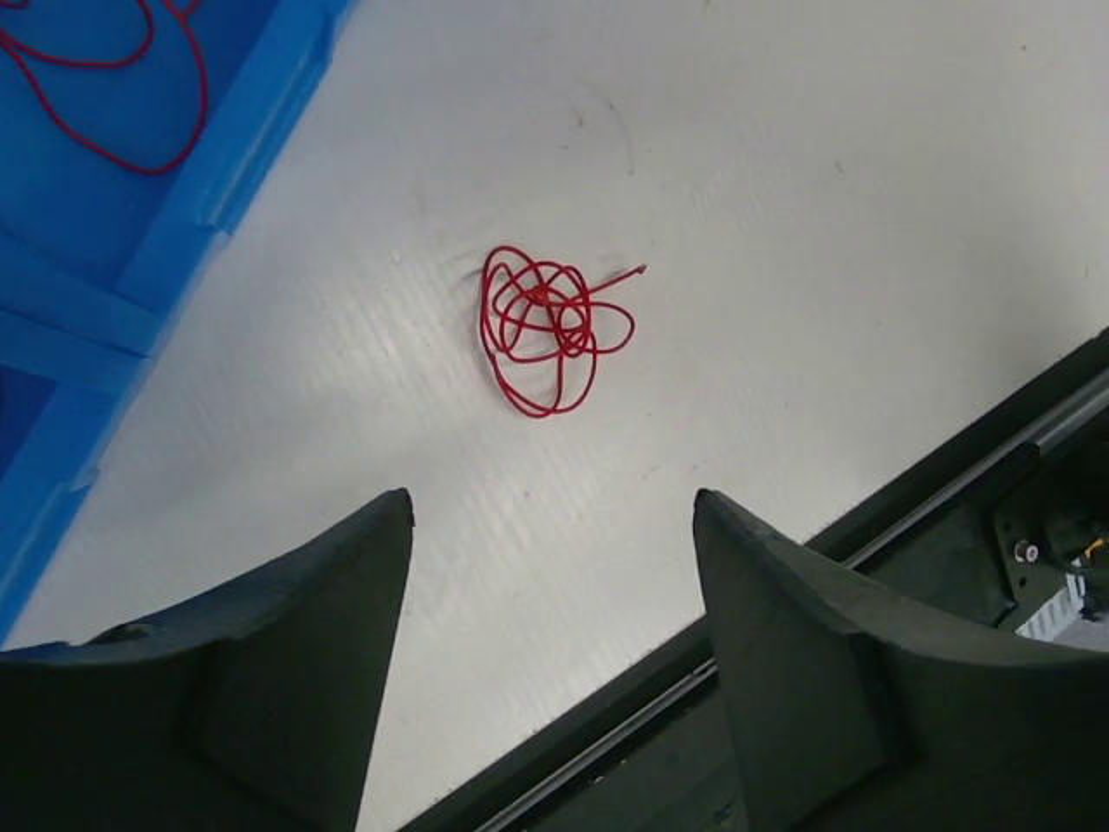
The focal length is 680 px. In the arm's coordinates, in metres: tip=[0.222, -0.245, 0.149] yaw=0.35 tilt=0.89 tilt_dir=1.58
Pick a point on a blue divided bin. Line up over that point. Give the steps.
Blue divided bin: pixel (106, 243)
Where the gripper would land: (427, 449)
Error right in the picture ≈ -0.107 m
Error up in the picture ≈ 0.073 m
Picture right, in the arm's axes = (cos(yaw), sin(yaw)) = (cos(0.35), sin(0.35)) = (0.939, 0.343)
Picture up, in the arm's axes = (-sin(yaw), cos(yaw)) = (-0.343, 0.939)
Move = error right × picture right + error up × picture up = -0.107 × (0.939, 0.343) + 0.073 × (-0.343, 0.939) = (-0.126, 0.032) m
Target = tip + move = (0.222, -0.245) + (-0.126, 0.032) = (0.096, -0.213) m
Length of the move = √((-0.126)² + 0.032²) = 0.130 m
Lined up already (within 0.02 m)? 0.130 ≥ 0.02, so no
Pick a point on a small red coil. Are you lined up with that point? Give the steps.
Small red coil: pixel (529, 295)
Where the gripper would land: (427, 449)
Error right in the picture ≈ 0.041 m
Error up in the picture ≈ 0.062 m
Picture right, in the arm's axes = (cos(yaw), sin(yaw)) = (cos(0.35), sin(0.35)) = (0.939, 0.343)
Picture up, in the arm's axes = (-sin(yaw), cos(yaw)) = (-0.343, 0.939)
Move = error right × picture right + error up × picture up = 0.041 × (0.939, 0.343) + 0.062 × (-0.343, 0.939) = (0.017, 0.072) m
Target = tip + move = (0.222, -0.245) + (0.017, 0.072) = (0.239, -0.173) m
Length of the move = √(0.017² + 0.072²) = 0.074 m
Lined up (within 0.02 m)? 0.074 ≥ 0.02, so no
